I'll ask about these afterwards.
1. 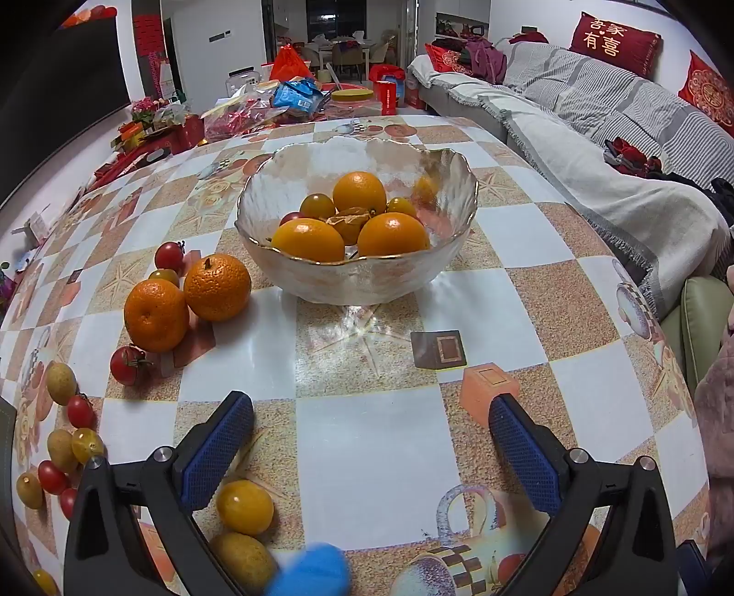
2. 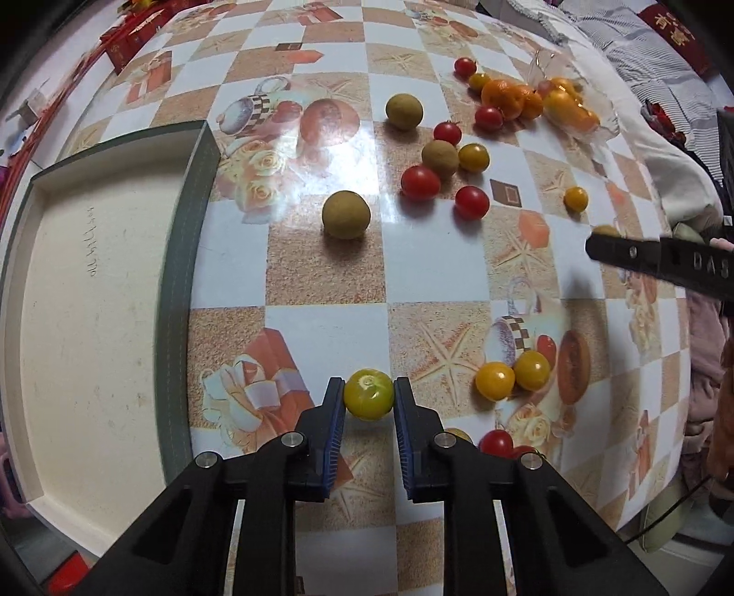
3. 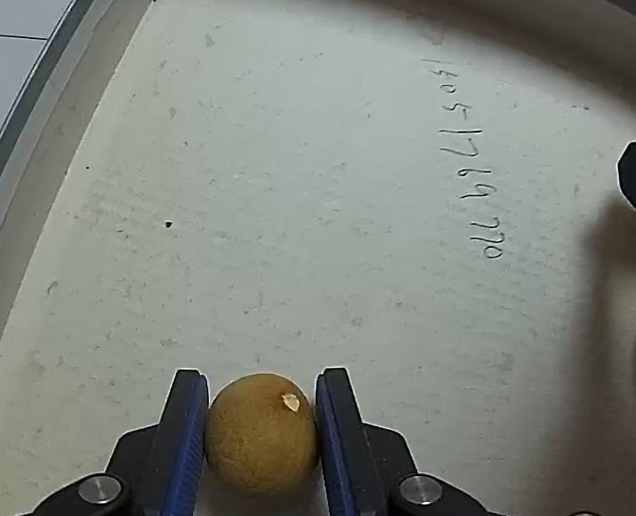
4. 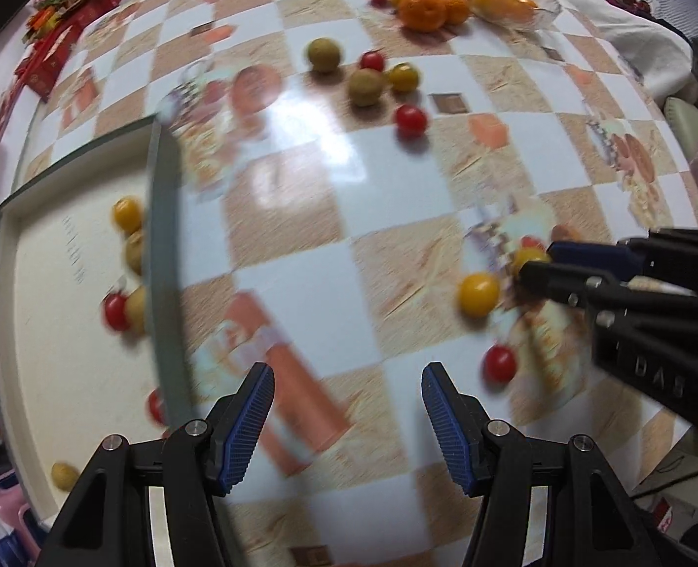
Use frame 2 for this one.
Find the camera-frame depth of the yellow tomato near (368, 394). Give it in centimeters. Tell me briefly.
Roughly 11.0cm from the viewpoint.
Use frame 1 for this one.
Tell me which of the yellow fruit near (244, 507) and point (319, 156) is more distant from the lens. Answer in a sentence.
Point (319, 156), it's more distant.
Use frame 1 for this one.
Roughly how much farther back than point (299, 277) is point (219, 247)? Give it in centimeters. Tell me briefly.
Estimated 7.1cm.
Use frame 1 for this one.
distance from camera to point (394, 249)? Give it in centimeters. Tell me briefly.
Approximately 12.7cm.
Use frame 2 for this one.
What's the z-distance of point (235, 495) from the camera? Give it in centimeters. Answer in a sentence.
That's 6.3cm.
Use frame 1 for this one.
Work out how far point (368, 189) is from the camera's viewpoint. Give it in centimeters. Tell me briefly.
Roughly 15.7cm from the viewpoint.
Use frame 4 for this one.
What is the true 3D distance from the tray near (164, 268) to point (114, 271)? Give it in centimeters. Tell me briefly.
Close to 5.3cm.
